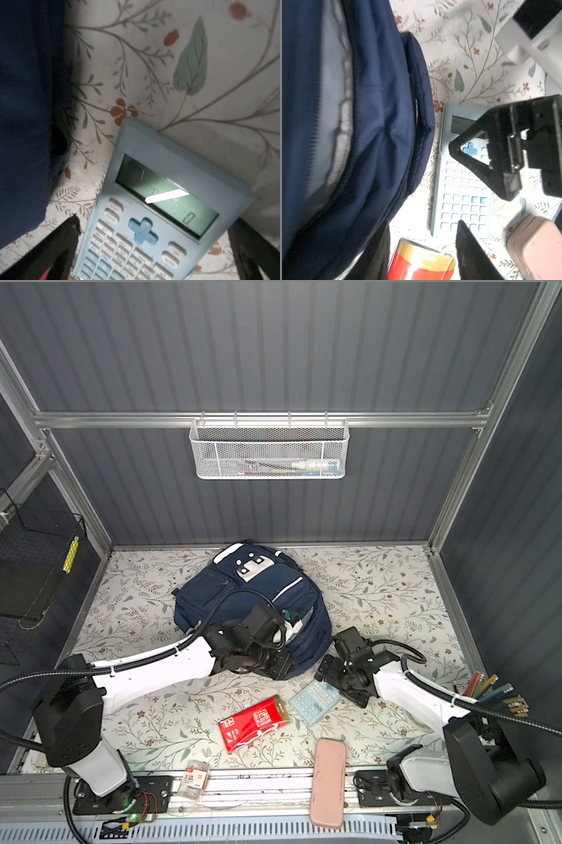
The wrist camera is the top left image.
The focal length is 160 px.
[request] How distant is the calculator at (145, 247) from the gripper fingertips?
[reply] The calculator at (145, 247) is 1.0 inches away.
